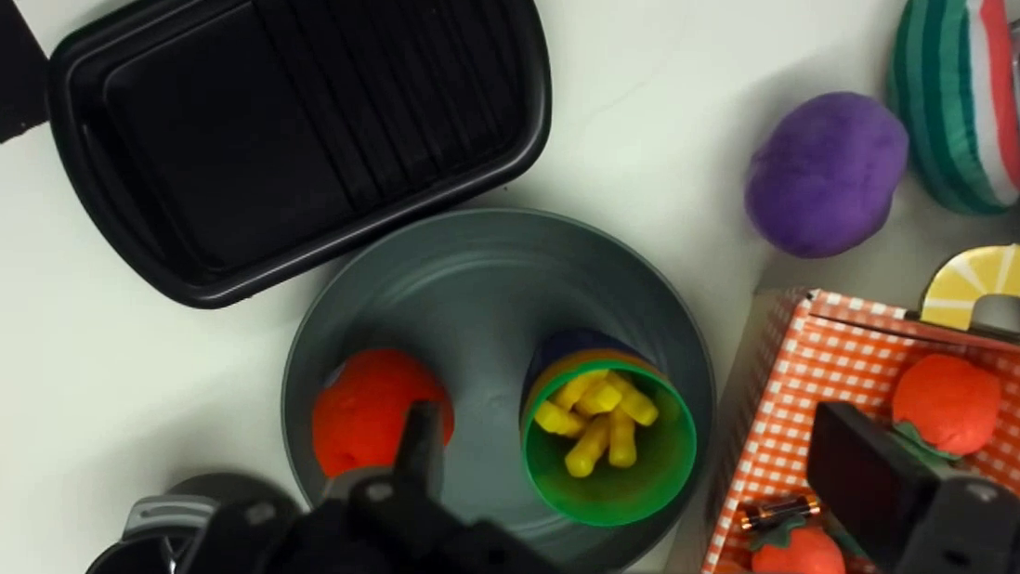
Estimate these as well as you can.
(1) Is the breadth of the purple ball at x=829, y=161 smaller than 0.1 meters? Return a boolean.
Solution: True
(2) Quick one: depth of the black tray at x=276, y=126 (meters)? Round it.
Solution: Roughly 0.38 meters
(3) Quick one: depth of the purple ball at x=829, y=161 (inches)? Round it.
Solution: Roughly 13 inches
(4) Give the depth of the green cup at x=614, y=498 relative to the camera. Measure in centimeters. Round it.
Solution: Roughly 33 centimeters
